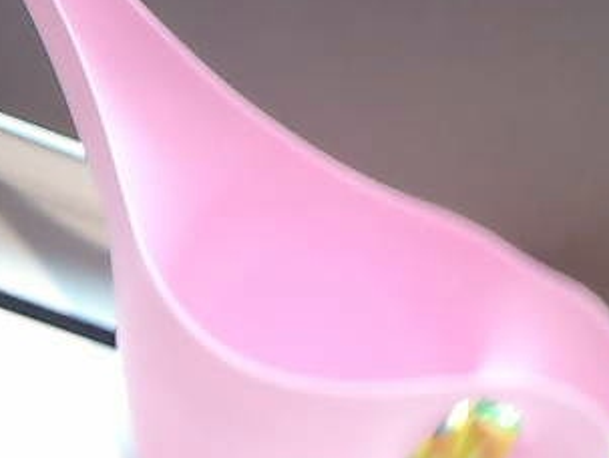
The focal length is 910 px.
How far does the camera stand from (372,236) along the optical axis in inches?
15.69

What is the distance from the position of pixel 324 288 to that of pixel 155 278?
105 millimetres

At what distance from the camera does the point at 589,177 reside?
0.51 m

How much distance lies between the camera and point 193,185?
1.233ft

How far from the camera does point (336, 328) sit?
399 millimetres

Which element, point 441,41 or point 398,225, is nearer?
point 398,225

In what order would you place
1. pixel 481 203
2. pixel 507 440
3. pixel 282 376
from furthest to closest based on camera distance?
1. pixel 481 203
2. pixel 507 440
3. pixel 282 376

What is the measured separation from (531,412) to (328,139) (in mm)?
271

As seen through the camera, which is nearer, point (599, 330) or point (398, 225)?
point (599, 330)

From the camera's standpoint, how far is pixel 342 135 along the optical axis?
0.54 metres

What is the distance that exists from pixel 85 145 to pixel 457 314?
0.16 metres

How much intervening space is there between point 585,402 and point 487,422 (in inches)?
6.94

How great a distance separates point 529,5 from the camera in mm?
454

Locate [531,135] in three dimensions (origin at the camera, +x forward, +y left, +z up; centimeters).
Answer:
(50.3, -12.6, 5.2)

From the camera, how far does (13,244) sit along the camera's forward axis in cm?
57.6

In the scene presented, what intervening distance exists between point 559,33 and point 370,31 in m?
0.10

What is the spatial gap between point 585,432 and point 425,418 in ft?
0.18

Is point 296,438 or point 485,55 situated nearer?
point 296,438

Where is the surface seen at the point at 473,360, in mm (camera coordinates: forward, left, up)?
(366, -69, -54)

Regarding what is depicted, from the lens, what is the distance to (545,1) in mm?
451

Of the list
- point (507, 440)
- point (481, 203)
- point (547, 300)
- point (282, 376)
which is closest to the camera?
point (282, 376)

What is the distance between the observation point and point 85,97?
33.1 cm

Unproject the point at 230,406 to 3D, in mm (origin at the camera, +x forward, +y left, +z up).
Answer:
(334, 27, -65)
